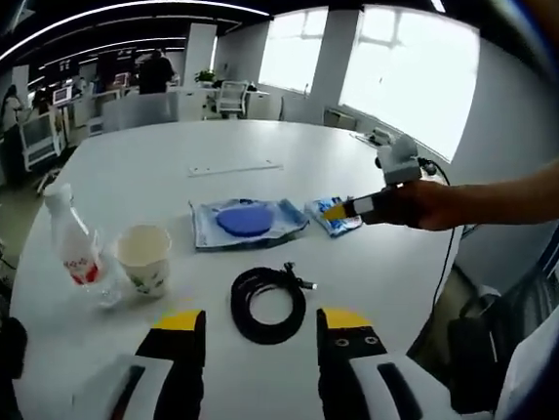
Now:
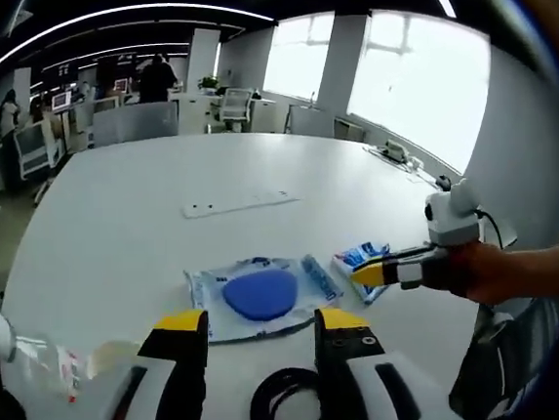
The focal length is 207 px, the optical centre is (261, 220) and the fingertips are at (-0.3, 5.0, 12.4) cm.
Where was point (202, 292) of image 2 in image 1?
[201, 217]
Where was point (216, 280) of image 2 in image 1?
[211, 210]
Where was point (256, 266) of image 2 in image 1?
[242, 204]
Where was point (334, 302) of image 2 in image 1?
[302, 228]
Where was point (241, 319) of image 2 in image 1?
[229, 236]
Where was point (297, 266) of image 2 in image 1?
[274, 205]
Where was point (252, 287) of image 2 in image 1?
[238, 216]
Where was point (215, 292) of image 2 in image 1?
[211, 218]
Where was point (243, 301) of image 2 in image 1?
[231, 224]
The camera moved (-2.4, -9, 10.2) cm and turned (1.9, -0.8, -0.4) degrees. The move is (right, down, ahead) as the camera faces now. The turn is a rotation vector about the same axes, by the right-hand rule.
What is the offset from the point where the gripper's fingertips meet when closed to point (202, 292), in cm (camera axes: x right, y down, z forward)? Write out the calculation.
In image 1: (201, 217)
Lens distortion: too large to triangulate
Depth ~ 25.3 cm
Right of the camera ~ -7.8 cm
Down from the camera ~ 9.5 cm
Offset = (right, down, depth) - fingertips = (-7.8, 9.5, 25.3) - (-0.3, 5.0, 12.4) = (-7.5, 4.5, 12.9) cm
Would closing now pinch that exact spot? no
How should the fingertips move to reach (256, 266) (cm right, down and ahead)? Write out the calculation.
In image 1: (242, 204)
Lens distortion: small
Without the rotation = (242, 204) rotated by (-1.9, 0.8, 0.4) degrees = (245, 211)
Disparity in y = 211 - 266 = -55 px
Pixels from centre = 211 - 220 = -9 px
Depth = (focal length * move down - pixels from centre * move ahead) / disparity = (207 * (-9) - (-9) * 10.2) / (-55) = (-1863 - (-91.8)) / (-55) = -1771.2 / (-55) = 32.2 cm
Right of the camera = (x - centre x) * depth / focal length = (256 - 261) * 32.2 / 207 = -0.8 cm
Down from the camera = (y - centre y) * depth / focal length = (266 - 220) * 32.2 / 207 = 7.2 cm
Offset = (right, down, depth) - fingertips = (-0.8, 7.2, 32.2) - (-0.3, 5.0, 12.4) = (-0.5, 2.2, 19.8) cm
Would closing now pinch that exact spot? no
